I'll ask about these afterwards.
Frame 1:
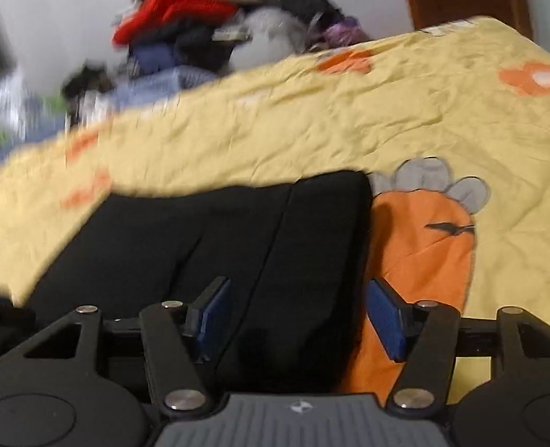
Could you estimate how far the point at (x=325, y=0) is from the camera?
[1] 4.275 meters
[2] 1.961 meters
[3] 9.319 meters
2
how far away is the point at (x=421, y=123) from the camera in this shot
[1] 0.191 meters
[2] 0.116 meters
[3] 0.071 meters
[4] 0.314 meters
4
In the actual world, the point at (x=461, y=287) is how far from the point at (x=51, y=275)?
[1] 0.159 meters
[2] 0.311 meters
2
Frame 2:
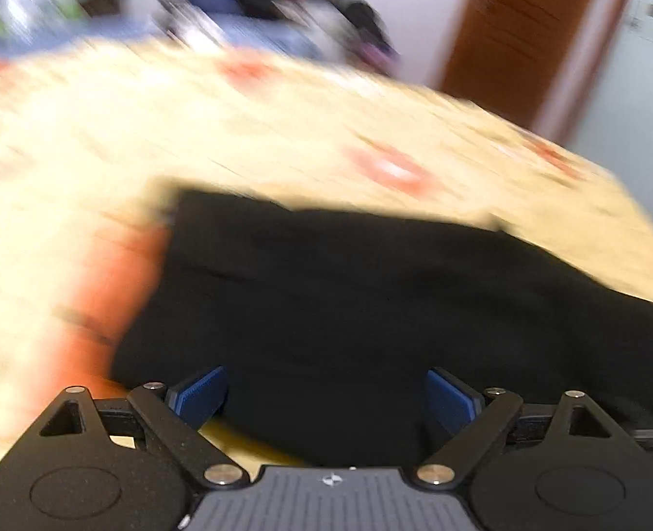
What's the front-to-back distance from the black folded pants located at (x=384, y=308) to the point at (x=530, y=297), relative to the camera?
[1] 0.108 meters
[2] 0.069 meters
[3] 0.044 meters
3
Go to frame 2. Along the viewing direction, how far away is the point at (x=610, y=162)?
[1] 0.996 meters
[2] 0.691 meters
1
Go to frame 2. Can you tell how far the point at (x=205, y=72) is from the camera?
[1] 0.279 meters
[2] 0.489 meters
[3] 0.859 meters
2
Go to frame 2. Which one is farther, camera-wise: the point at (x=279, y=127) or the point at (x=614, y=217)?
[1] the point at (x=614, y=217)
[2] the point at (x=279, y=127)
1
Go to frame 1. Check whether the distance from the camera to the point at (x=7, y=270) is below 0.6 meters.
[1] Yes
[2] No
1
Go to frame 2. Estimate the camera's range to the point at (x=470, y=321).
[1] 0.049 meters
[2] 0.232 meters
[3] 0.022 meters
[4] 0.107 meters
2
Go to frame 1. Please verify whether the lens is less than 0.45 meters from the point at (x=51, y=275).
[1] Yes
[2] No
1
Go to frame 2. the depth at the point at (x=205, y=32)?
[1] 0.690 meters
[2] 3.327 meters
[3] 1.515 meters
1
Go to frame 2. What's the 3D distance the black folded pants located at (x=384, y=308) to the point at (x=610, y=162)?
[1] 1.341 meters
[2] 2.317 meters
1
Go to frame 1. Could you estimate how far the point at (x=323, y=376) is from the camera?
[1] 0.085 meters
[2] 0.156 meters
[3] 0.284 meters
2
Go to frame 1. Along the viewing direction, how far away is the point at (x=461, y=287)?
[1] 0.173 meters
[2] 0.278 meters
1
